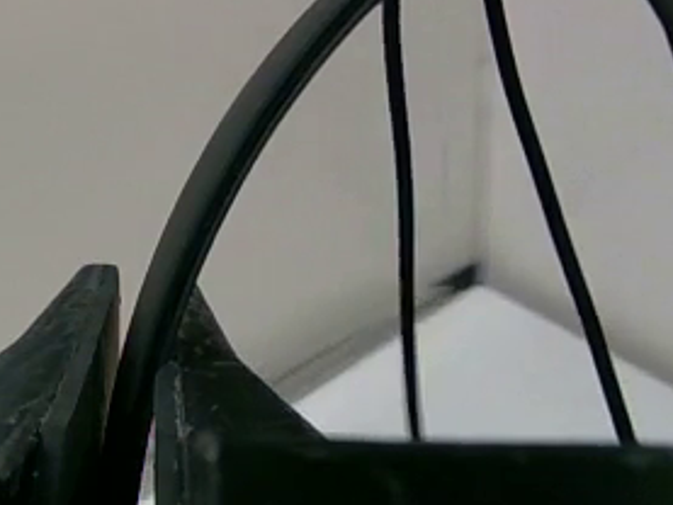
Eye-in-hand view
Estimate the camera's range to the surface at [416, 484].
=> 3.6 cm
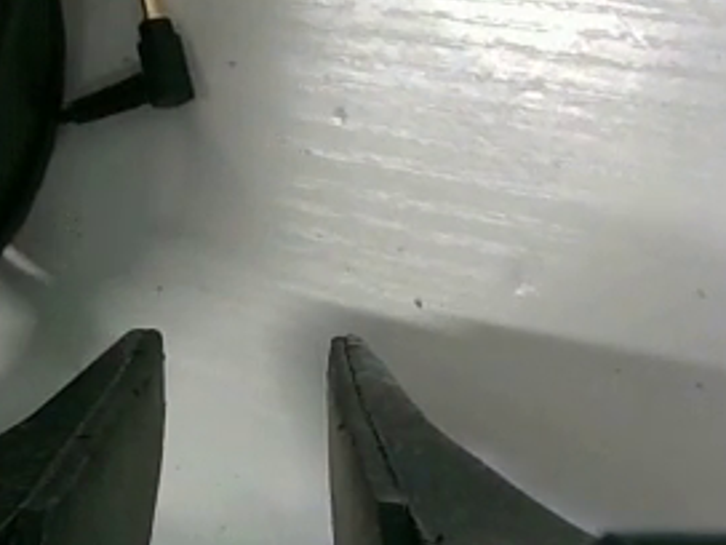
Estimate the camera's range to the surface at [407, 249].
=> 16.3 cm
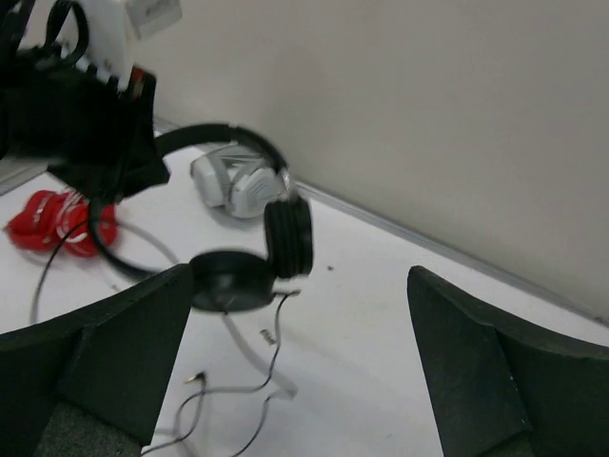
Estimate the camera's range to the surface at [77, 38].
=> 22.5 cm
